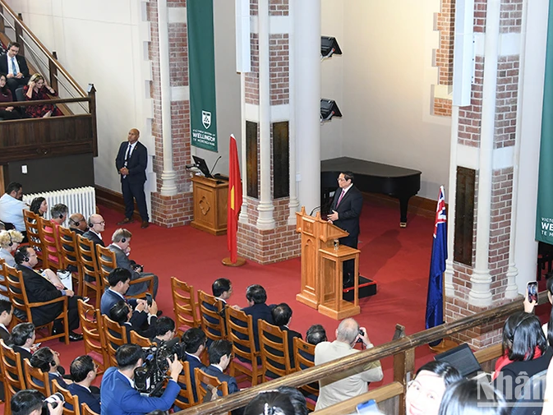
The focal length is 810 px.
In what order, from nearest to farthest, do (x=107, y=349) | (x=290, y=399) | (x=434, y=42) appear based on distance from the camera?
(x=290, y=399) < (x=107, y=349) < (x=434, y=42)

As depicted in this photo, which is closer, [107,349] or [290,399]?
[290,399]

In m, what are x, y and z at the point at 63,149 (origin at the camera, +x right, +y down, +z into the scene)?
(-3.55, -0.96, 13.52)

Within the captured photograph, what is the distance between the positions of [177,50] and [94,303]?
4.78 metres

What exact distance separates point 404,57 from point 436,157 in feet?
6.05

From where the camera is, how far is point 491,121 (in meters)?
8.14

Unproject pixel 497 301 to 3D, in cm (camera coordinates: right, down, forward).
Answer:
(237, 101, 862)

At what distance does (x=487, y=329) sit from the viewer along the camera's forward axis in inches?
336

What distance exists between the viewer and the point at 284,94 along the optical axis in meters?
11.3

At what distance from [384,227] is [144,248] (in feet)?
13.1

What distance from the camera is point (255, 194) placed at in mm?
11718

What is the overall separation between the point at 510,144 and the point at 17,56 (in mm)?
9412

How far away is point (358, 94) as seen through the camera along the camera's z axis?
1517 cm

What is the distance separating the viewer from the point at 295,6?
11.1 metres

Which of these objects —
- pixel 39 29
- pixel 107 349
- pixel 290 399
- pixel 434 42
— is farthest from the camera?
pixel 39 29

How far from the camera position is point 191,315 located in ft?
28.6

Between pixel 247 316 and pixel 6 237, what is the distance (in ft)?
11.9

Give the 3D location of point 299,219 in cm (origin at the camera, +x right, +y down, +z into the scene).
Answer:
(29, 15, 1004)

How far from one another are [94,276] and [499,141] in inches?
202

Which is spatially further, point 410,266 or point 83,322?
point 410,266

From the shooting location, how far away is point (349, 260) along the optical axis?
9985 mm

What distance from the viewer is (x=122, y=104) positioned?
14.2 m

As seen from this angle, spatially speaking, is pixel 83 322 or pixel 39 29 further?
pixel 39 29
